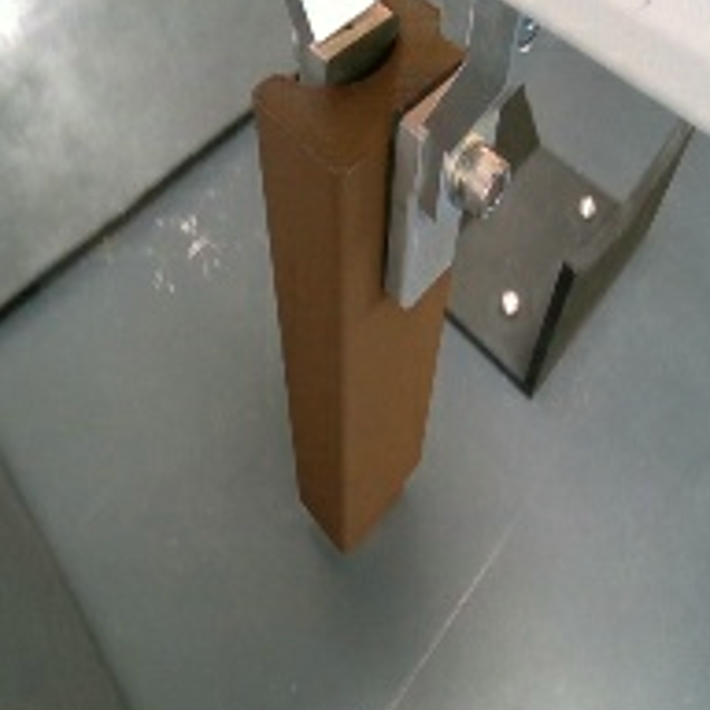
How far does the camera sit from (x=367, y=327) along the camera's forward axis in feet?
0.498

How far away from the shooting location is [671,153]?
285 mm

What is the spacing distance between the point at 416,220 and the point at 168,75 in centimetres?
27.5

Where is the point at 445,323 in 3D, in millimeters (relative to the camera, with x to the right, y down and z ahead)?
(49, -13, 315)

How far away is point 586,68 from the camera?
0.413m

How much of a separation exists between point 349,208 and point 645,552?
0.700 feet

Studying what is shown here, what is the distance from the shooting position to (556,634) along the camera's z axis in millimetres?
246

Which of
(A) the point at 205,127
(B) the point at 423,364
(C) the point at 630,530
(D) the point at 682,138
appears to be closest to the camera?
(B) the point at 423,364

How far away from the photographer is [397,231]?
133 mm

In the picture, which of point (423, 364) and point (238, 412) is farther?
point (238, 412)

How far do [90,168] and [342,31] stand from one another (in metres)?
0.250

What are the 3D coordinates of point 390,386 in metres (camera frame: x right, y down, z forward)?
(0.011, 0.007, 0.181)

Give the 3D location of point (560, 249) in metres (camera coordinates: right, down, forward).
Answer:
(0.116, -0.045, 0.329)

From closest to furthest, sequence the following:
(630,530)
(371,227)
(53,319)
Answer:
(371,227), (630,530), (53,319)

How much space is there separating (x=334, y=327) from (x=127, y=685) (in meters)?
0.165

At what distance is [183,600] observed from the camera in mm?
250

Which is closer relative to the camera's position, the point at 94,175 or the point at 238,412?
the point at 238,412

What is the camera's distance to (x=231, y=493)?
27.1cm

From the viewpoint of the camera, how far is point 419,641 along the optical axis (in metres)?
0.244

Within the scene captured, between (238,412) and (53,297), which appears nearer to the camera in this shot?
(238,412)

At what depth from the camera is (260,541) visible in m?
0.262

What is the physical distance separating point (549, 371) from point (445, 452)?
0.207 ft

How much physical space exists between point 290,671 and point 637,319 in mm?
227
